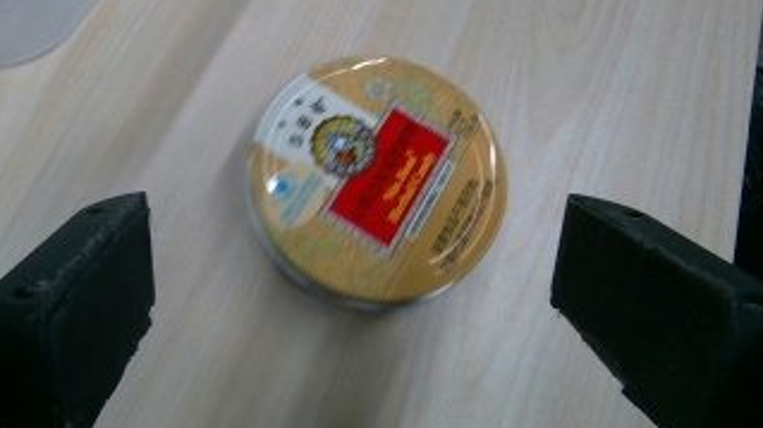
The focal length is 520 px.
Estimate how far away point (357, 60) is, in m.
0.15
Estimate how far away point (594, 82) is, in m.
0.18
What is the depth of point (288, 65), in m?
0.18
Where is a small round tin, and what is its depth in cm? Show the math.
Pixel: (376, 168)
Edge pixels: (249, 182), (505, 182)
Apparent span = 505 - 249 = 256 px
True span ~ 7.0 cm
Distance from the camera = focal length * true span / apparent span = 520 * 7.0 / 256 = 14.2 cm
